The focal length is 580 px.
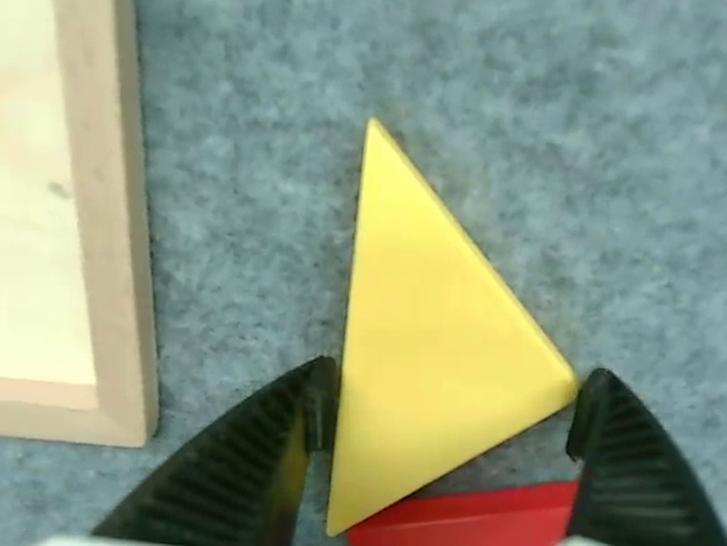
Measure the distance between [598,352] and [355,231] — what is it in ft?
0.189

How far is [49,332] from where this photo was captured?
121mm

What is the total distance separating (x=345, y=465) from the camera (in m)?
0.121

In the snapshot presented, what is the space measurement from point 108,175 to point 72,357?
0.147 feet

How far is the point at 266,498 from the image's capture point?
0.086m

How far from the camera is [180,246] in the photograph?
0.115 m

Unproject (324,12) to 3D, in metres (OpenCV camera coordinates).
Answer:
(-0.006, -0.043, 0.096)

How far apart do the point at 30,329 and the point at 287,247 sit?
57mm

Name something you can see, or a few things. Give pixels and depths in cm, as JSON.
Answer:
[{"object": "red triangle", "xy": [461, 528], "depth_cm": 13.2}, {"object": "yellow triangle", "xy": [435, 357], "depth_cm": 11.0}, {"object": "tray", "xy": [107, 188], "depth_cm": 10.1}, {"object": "carpet", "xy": [615, 111], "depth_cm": 10.1}]

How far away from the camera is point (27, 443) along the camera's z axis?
13.7 centimetres

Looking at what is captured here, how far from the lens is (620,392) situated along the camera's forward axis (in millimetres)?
106

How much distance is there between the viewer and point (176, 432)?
134 mm

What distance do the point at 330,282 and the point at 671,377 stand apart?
0.076m

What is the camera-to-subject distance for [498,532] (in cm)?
13.2

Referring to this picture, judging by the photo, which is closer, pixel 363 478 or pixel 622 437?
pixel 622 437

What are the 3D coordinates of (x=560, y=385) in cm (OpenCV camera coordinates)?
(3.8, 2.2, 11.1)
